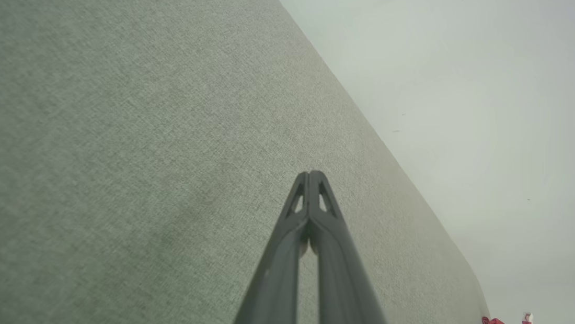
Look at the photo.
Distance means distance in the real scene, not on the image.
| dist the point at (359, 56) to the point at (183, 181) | 0.52 m |
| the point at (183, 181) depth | 0.15 m |
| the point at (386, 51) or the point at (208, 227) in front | the point at (208, 227) |
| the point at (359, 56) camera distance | 0.56 m |
